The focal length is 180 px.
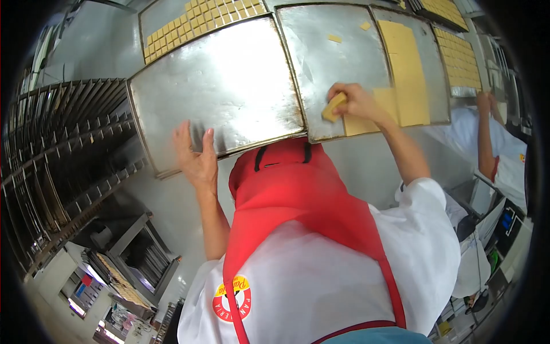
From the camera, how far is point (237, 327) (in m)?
0.148

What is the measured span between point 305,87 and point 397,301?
0.505 meters

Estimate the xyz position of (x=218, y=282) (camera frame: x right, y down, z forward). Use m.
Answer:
(-0.075, 0.153, 0.219)

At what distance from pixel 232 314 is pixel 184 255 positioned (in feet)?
7.229

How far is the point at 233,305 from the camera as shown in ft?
0.579

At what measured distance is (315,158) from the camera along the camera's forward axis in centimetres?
59.7

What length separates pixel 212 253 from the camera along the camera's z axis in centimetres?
36.8

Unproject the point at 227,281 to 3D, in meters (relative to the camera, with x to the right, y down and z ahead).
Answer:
(-0.058, 0.144, 0.209)

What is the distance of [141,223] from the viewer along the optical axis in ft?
4.926

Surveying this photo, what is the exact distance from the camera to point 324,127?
48.5cm

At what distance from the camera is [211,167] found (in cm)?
32.8

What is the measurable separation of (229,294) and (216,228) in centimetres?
18.1

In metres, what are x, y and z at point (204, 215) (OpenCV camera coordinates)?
(-0.138, 0.081, 0.354)

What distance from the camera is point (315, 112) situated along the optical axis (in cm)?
46.8

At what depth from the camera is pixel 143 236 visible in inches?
57.53

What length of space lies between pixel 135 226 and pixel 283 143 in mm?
1796
